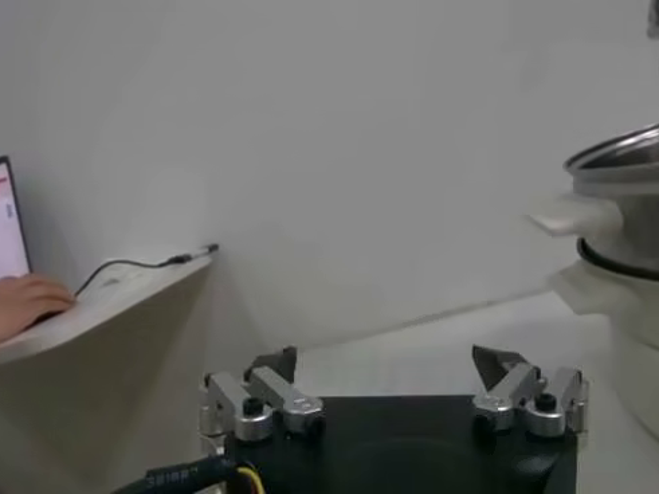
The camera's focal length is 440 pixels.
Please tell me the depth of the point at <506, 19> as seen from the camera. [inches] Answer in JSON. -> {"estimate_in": 23.3}
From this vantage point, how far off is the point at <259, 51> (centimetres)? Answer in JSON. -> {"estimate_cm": 67.7}
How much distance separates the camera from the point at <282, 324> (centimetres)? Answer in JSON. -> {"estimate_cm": 77.9}
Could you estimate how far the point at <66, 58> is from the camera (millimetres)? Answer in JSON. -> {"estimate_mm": 750}
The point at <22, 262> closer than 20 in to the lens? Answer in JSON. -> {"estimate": false}
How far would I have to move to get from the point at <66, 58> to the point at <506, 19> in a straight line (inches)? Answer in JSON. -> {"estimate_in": 27.3}
